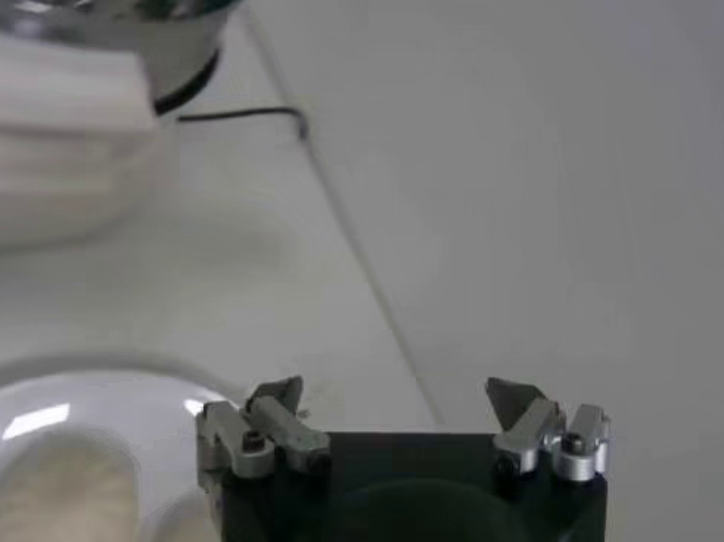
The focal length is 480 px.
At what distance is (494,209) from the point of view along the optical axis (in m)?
0.445

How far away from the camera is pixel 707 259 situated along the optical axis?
1.023ft

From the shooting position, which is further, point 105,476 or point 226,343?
point 226,343

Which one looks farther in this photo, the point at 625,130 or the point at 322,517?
the point at 625,130

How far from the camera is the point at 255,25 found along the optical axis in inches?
22.96

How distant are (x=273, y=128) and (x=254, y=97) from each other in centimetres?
4.0

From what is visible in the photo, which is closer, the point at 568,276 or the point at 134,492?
the point at 134,492

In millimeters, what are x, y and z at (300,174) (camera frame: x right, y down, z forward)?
(-66, -104, 521)

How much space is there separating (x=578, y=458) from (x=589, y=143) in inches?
11.72

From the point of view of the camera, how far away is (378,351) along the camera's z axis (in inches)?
18.99

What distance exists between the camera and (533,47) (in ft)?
1.341

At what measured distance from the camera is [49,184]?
0.349 metres

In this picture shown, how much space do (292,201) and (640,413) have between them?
1.195 ft

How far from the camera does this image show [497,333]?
17.90 inches

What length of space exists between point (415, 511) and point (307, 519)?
0.028m

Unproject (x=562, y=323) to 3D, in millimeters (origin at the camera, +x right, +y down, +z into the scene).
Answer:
(168, 44, 399)

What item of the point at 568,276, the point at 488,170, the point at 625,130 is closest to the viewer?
the point at 625,130

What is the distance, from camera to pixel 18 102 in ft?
0.821

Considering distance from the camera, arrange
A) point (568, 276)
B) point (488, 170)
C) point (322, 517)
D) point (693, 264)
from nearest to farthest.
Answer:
point (322, 517)
point (693, 264)
point (568, 276)
point (488, 170)

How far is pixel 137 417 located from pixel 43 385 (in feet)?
0.206

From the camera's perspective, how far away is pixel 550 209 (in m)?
0.400

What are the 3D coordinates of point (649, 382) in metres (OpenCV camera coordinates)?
(0.212, 0.082, 0.348)
